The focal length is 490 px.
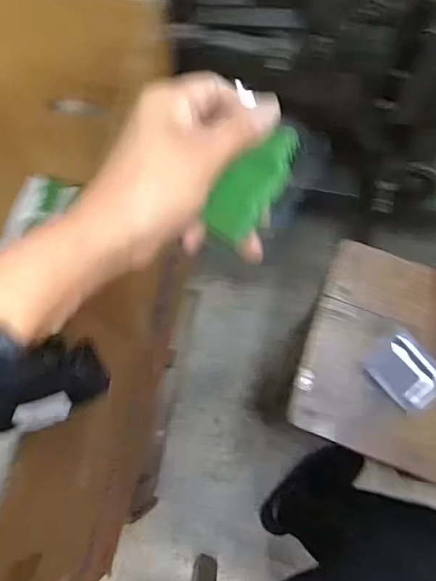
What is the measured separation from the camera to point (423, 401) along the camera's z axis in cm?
57.0

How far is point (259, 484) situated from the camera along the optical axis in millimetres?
1008

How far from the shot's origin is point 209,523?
0.986m

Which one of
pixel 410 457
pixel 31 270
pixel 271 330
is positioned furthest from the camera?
pixel 271 330

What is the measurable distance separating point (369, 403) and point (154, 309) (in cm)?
28.9

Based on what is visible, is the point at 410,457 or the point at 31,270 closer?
the point at 31,270

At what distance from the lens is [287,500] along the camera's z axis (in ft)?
3.099

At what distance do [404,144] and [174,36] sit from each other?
0.412 metres

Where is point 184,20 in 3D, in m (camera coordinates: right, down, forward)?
(-0.042, -0.347, 0.624)

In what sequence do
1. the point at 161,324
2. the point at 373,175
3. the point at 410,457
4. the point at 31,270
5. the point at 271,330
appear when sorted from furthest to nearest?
the point at 271,330, the point at 373,175, the point at 161,324, the point at 410,457, the point at 31,270

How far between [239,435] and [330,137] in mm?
623

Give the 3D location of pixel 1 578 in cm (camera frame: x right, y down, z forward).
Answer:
(-15.1, 20.1, 34.3)

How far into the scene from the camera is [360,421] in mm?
586

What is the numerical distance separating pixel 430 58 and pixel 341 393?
45.4cm

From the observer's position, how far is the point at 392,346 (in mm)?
586

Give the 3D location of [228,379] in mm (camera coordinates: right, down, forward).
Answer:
(25, 192, 1050)

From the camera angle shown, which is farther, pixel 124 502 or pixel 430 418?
pixel 124 502

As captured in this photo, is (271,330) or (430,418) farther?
(271,330)

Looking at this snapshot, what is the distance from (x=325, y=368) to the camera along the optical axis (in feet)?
1.959

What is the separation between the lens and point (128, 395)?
24.35 inches

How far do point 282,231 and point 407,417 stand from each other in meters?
0.549

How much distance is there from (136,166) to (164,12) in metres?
0.486

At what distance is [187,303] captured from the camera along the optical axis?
1073 mm
